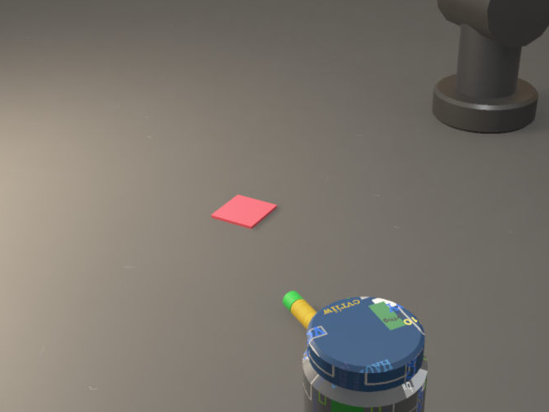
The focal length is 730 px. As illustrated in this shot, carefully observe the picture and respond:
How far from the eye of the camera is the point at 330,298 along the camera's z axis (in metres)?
0.57

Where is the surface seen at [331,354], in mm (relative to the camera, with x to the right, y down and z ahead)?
(26, 67, 328)

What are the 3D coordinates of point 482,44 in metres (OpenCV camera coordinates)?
(0.232, -0.181, 0.814)

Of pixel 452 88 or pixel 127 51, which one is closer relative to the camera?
pixel 452 88

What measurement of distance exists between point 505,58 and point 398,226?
279 mm

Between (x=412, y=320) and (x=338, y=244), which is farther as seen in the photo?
(x=338, y=244)

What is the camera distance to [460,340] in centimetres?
52.6

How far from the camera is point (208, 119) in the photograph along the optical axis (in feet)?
2.97

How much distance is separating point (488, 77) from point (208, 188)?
1.138ft

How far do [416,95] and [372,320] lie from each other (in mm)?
652

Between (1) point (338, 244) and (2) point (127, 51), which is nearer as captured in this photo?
(1) point (338, 244)

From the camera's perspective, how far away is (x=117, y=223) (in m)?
0.69

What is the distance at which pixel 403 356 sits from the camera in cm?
32.5

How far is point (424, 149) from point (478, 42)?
135 millimetres

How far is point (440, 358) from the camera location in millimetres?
510

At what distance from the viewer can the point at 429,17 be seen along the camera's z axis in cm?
127.4

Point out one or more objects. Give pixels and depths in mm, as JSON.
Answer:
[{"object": "tile", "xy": [244, 212], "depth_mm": 694}, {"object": "jar", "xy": [364, 379], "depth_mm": 321}]

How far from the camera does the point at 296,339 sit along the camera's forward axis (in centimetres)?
53.4
